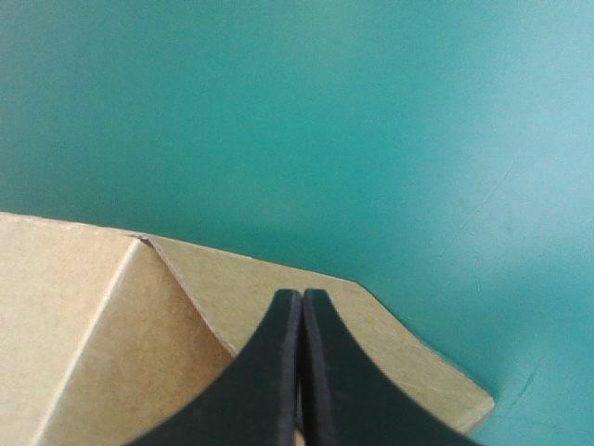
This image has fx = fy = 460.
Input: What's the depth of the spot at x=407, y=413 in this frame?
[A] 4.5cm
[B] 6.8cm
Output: B
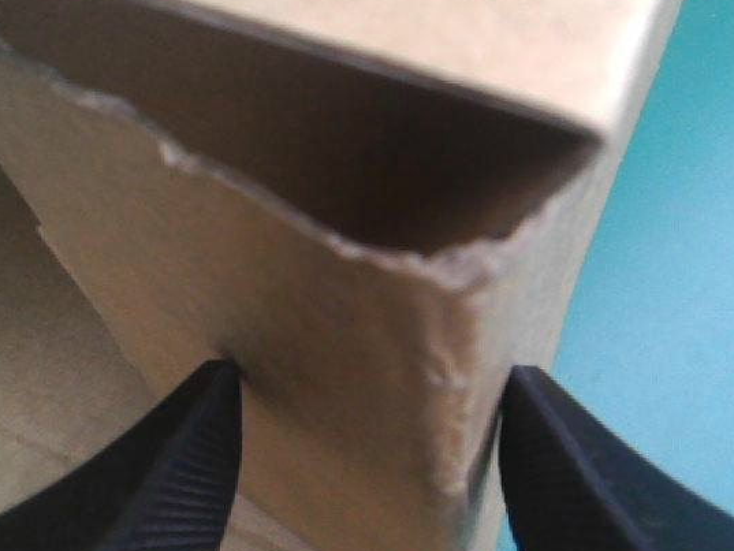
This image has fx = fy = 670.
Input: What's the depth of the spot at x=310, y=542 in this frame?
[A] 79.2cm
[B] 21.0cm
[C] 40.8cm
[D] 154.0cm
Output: B
